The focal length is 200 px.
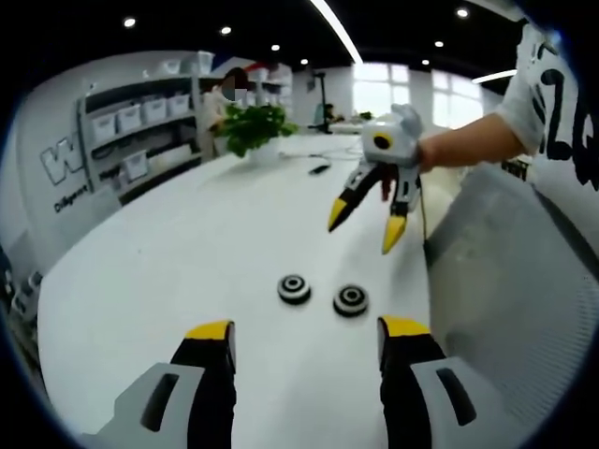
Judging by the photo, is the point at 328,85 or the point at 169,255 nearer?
the point at 169,255

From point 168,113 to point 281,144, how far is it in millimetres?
1499

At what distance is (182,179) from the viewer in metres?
0.905

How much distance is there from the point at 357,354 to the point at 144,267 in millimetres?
417

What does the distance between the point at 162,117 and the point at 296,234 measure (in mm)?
2234

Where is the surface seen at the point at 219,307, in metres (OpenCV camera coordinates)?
(-0.116, 0.106, 0.242)

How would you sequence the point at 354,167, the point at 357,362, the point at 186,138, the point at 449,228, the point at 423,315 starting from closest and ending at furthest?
1. the point at 357,362
2. the point at 423,315
3. the point at 449,228
4. the point at 354,167
5. the point at 186,138

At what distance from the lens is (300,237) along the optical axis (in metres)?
0.371

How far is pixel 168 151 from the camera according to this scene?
191.4 cm

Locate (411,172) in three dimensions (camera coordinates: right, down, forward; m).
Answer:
(0.147, -0.079, 0.236)

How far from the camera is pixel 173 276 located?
0.964 ft

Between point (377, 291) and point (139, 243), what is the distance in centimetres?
55.4

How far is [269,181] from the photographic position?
663 mm

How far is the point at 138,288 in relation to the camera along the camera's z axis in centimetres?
26.4

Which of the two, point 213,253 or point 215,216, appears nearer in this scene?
point 213,253

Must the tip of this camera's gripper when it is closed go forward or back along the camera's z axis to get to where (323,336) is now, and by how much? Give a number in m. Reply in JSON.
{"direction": "forward", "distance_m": 0.087}

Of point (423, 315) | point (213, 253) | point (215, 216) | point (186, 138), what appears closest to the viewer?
point (423, 315)

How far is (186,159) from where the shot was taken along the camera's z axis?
2.082m

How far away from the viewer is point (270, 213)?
460mm

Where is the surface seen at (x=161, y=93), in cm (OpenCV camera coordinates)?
(-181.6, -175.1, 158.7)

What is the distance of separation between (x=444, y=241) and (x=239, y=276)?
35.0 cm

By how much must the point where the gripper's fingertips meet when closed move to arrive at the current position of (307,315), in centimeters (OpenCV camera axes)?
(0.1, 4.6, 11.2)

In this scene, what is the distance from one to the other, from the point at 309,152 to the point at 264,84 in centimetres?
321.5

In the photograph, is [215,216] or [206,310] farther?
[215,216]

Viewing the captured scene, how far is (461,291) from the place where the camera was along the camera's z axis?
20.9cm

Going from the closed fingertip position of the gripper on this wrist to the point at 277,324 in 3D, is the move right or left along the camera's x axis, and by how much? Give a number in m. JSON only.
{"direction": "left", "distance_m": 0.035}

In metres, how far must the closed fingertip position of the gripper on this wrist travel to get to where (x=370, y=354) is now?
0.117
